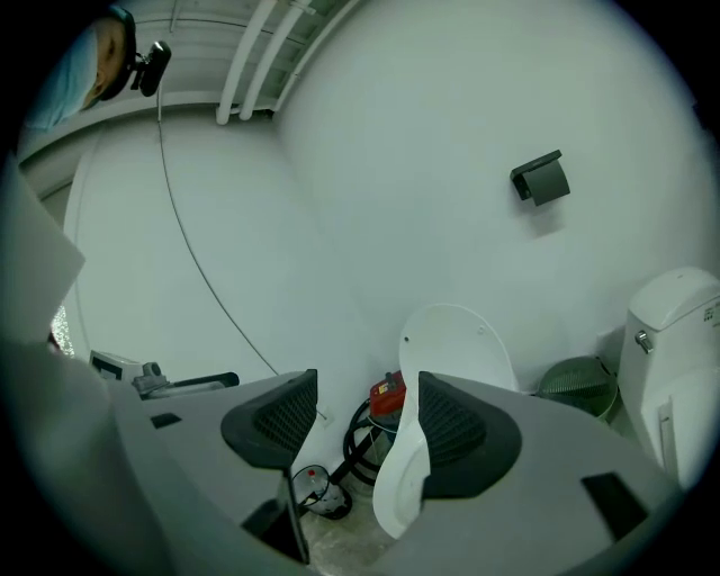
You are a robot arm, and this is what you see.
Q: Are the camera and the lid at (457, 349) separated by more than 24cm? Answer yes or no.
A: Yes.
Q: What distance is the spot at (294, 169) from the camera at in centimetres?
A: Its depth is about 111.3cm.
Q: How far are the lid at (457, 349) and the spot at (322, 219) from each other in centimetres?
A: Roughly 109.0cm.
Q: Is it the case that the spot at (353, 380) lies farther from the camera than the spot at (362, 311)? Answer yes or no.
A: No.
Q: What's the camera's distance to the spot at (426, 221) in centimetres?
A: Estimated at 70.4cm.
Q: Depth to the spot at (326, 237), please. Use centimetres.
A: The camera is 115.3cm from the spot at (326, 237).
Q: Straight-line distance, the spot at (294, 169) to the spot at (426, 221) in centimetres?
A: ~110.9cm
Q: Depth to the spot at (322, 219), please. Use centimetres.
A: 111.8cm or so.
